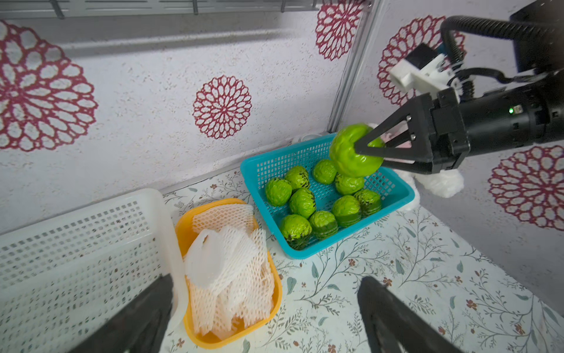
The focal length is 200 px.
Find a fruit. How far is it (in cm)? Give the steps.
Location: (279, 186)
Endpoints: (278, 178), (278, 206)
Size in the image = 206 - 178 = 28 px
Real size ≈ 6.7 cm
Depth = focal length * real size / size in the image = 200 * 6.7 / 28 = 47.9 cm
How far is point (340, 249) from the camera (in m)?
0.457
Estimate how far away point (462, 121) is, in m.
0.187
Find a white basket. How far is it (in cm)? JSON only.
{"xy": [98, 251], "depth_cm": 41.5}
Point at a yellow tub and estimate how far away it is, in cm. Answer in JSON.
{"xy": [208, 341], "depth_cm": 29.2}
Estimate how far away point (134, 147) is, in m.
0.471
